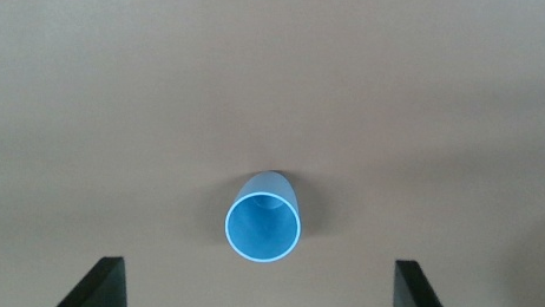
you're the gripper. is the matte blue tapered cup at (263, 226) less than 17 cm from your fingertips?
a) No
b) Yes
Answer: a)
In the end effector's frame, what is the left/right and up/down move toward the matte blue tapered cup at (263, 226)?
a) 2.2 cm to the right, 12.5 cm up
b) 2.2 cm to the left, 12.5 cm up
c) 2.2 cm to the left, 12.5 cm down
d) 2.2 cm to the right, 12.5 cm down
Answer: c)
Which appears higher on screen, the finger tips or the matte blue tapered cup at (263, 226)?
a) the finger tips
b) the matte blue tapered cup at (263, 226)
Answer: b)
